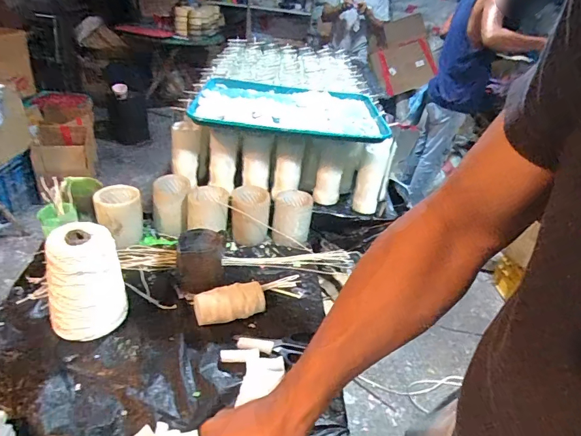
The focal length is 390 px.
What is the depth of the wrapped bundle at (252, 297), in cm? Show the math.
Edges: (192, 305), (299, 281)
Real size ≈ 20.6 cm
Apparent size = sqrt((299 - 192)^2 + (305 - 281)^2) = 110 px
Distance = focal length * real size / apparent size = 390 * 20.6 / 110 = 73.0 cm
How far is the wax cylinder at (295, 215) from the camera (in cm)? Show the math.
Edges: (292, 189), (293, 247)
Real size ≈ 13.6 cm
Apparent size = sqrt((293 - 292)^2 + (247 - 189)^2) = 58 px
Distance = focal length * real size / apparent size = 390 * 13.6 / 58 = 91.4 cm
